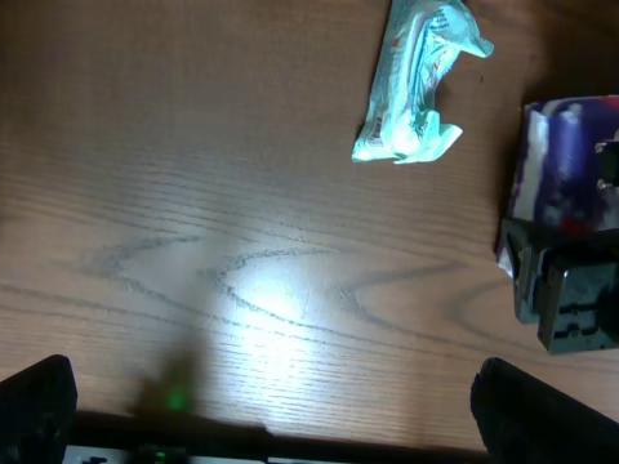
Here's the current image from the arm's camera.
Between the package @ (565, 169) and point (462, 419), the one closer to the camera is the package @ (565, 169).
